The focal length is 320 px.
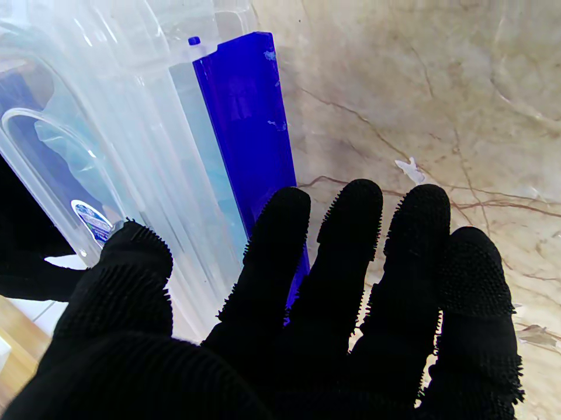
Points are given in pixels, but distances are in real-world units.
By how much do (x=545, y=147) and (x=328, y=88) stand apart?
0.07 m

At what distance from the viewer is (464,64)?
0.317 ft

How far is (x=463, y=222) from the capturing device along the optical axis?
0.415 ft

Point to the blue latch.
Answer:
(247, 133)

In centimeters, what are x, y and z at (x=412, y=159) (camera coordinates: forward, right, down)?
(12.3, 5.1, -1.9)

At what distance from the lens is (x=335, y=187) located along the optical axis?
0.502 ft

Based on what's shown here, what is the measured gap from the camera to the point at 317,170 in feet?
0.50

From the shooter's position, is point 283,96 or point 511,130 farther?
point 283,96

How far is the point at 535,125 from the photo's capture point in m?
0.10

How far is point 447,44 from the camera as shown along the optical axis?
9.6 cm

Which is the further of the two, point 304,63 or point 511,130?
point 304,63

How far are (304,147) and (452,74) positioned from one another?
0.220 feet

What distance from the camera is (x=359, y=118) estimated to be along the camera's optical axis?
126 millimetres

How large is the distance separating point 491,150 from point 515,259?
0.05 metres

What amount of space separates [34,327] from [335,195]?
1.801 feet

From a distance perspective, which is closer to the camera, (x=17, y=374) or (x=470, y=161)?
(x=470, y=161)

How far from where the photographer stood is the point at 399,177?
0.13 m

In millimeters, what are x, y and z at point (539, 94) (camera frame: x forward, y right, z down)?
(90, 74, -33)
